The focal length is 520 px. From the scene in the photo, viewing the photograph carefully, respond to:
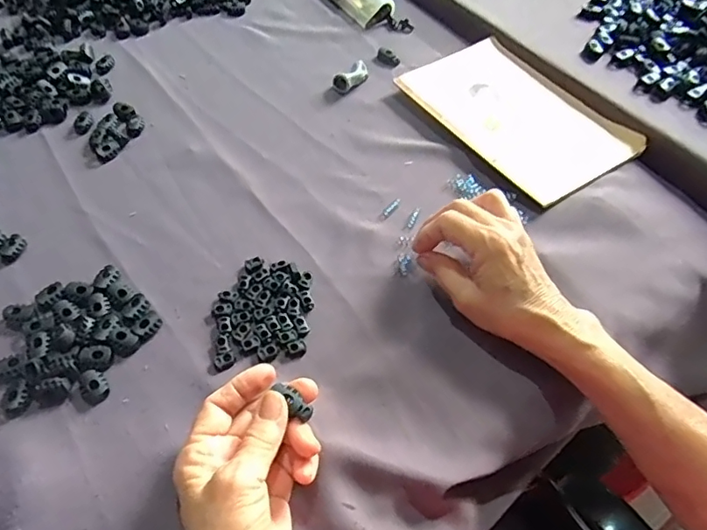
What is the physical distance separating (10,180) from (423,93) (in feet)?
1.33

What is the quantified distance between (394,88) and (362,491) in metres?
0.40

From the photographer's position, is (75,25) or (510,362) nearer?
(510,362)

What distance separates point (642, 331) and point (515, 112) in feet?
0.80

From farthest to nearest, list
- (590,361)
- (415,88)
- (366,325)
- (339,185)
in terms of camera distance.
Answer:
(415,88) > (339,185) > (366,325) > (590,361)

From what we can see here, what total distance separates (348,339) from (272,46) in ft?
1.28

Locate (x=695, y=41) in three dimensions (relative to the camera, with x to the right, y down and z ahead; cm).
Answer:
(35.5, -23.3, 56.5)

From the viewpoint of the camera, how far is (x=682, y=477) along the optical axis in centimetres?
33.8

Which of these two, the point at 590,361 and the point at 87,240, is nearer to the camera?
the point at 590,361

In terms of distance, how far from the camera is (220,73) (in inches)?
22.10

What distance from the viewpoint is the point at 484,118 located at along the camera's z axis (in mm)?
526

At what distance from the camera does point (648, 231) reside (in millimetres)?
461

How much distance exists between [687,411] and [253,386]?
275 millimetres

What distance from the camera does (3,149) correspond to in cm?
46.6

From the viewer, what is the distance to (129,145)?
482 mm

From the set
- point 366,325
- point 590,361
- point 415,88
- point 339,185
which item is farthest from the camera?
point 415,88

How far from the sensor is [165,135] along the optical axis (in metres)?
0.49

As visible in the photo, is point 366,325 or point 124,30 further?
point 124,30

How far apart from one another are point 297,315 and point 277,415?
0.343 feet

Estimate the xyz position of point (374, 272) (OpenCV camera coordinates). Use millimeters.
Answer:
(17, 6, 422)

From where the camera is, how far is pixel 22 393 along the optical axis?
0.33 meters

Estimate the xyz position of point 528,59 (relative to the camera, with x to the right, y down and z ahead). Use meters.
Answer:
(0.191, -0.225, 0.581)

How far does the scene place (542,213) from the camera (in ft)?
1.51
